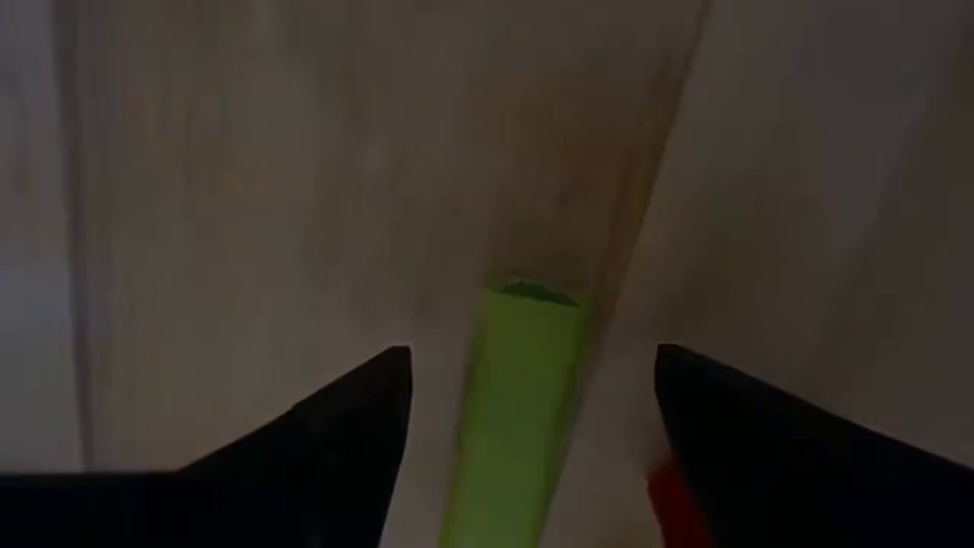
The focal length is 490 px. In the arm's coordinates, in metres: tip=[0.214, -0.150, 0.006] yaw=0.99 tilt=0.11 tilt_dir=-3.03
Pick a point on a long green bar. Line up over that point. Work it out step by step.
Long green bar: pixel (518, 404)
Spot straight below the gripper: (535, 348)
Error right in the picture ~ -0.004 m
Error up in the picture ~ -0.016 m
Picture right, in the arm's axes = (cos(yaw), sin(yaw)) = (cos(0.99), sin(0.99)) = (0.549, 0.836)
Picture up, in the arm's axes = (-sin(yaw), cos(yaw)) = (-0.836, 0.549)
Move = error right * picture right + error up * picture up = -0.004 * (0.549, 0.836) + (-0.016) * (-0.836, 0.549) = (0.011, -0.012) m
Target = tip + move = (0.214, -0.150) + (0.011, -0.012) = (0.225, -0.162) m
Distance to move = sqrt(0.011**2 + (-0.012)**2) = 0.016 m
Lined up to begin with (within 0.02 m)? 0.016 < 0.02, so yes
